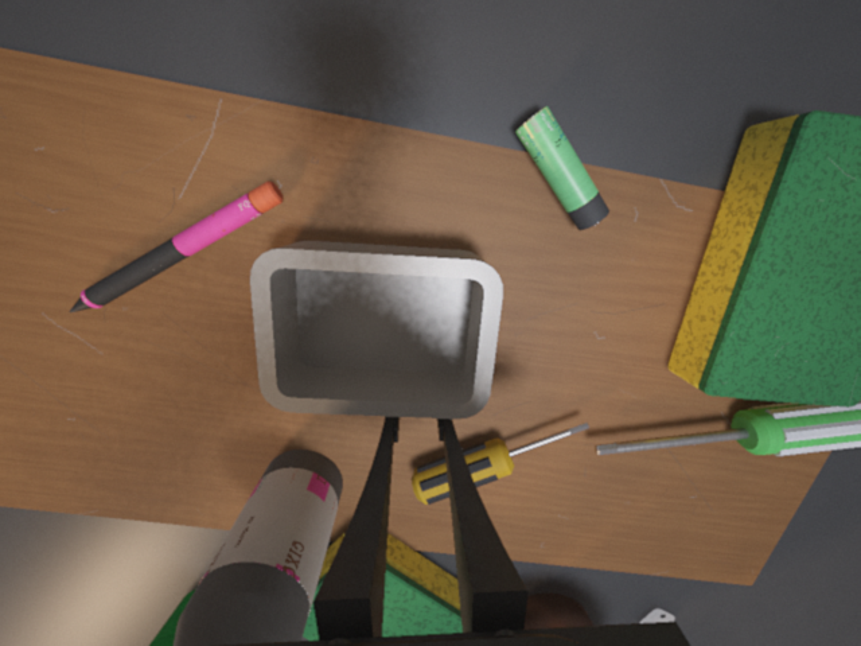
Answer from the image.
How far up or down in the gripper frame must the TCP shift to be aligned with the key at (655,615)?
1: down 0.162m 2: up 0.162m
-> 1
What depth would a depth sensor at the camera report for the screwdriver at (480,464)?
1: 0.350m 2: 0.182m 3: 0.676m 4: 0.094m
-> 2
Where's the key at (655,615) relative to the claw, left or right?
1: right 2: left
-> 1
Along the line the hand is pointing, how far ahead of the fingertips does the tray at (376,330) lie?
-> 0.009m
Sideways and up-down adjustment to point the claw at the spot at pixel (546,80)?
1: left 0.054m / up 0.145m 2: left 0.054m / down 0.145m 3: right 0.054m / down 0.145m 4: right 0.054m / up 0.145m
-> 4
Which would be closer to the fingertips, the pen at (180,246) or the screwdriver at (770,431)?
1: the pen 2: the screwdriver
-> 1
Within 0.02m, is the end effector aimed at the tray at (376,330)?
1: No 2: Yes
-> 1
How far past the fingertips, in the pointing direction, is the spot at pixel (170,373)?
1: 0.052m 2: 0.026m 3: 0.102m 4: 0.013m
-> 4
